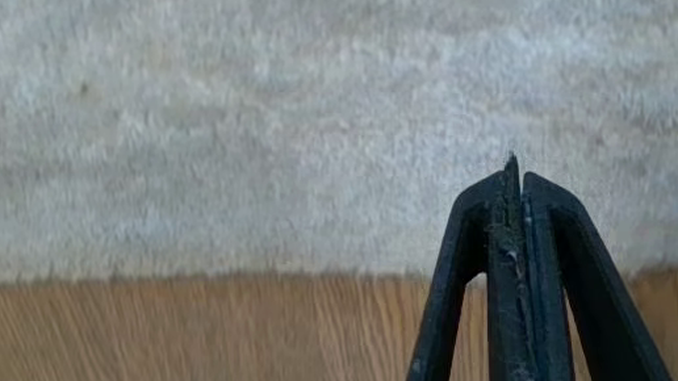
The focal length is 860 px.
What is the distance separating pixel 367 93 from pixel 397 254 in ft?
0.29

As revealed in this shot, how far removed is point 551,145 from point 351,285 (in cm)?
14.7

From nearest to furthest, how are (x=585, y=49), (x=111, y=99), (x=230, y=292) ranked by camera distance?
(x=585, y=49)
(x=111, y=99)
(x=230, y=292)

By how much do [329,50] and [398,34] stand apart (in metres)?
0.04

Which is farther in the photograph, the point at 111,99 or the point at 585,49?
the point at 111,99

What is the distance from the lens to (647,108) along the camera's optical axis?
41.8 cm

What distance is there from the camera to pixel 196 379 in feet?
1.77

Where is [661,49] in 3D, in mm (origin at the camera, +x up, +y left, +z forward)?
(70, -160, 409)

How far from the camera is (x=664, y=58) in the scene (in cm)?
41.0

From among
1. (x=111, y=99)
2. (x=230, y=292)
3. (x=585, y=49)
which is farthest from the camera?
(x=230, y=292)

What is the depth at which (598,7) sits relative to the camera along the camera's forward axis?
0.41 m

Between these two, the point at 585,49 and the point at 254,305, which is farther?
the point at 254,305

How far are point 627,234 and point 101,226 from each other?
0.963ft

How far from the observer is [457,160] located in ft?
1.46

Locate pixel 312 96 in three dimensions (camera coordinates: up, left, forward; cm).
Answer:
(4.8, 1.3, 45.3)

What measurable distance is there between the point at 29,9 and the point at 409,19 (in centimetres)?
19.4

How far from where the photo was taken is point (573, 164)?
431 millimetres

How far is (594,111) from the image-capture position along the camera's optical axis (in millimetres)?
422

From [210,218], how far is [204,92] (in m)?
0.07

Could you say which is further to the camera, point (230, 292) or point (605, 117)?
point (230, 292)

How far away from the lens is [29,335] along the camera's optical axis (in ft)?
1.79

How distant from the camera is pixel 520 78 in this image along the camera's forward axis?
0.43 m

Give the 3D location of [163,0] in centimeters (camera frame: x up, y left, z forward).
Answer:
(9.5, 8.7, 44.7)
